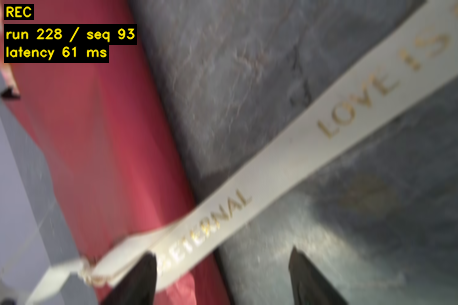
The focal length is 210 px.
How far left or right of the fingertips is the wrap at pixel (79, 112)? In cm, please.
Left by 10 cm
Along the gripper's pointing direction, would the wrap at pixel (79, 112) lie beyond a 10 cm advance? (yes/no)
No
